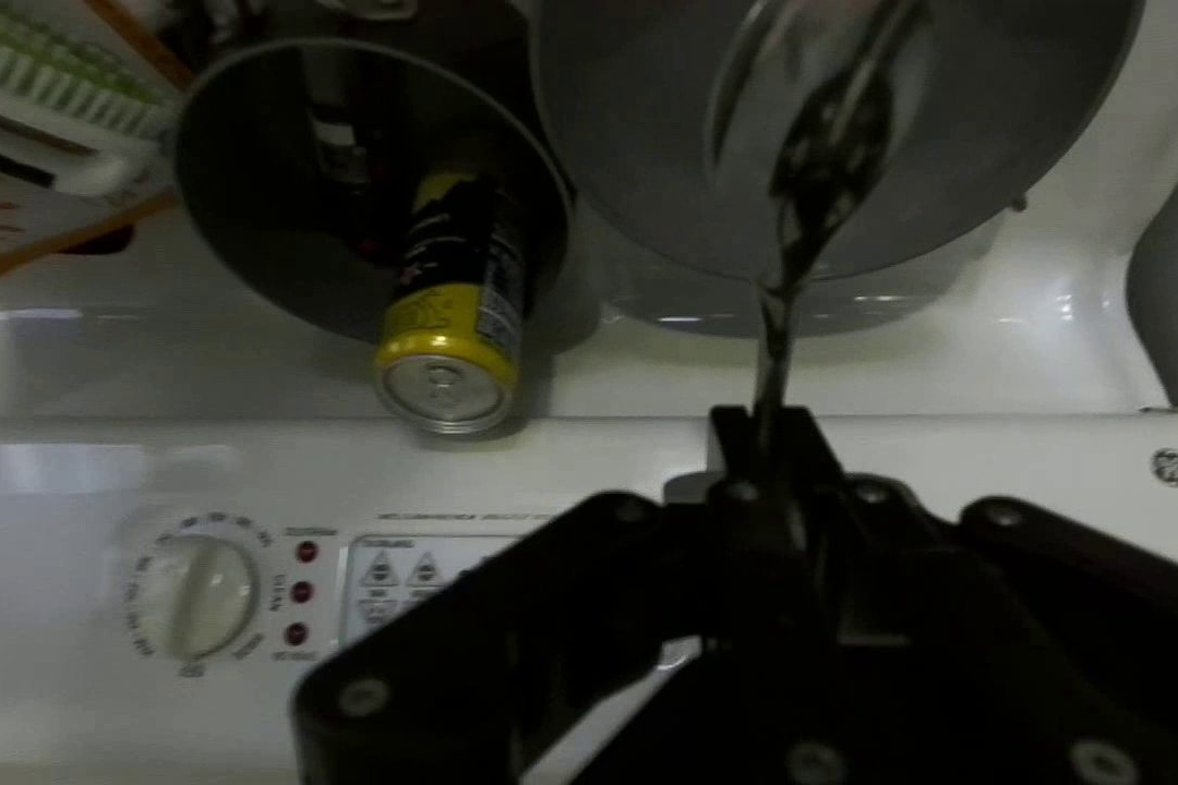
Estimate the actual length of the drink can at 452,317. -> 12.4 cm
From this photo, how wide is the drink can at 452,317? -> 5.3 cm
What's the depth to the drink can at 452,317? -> 31.5 cm
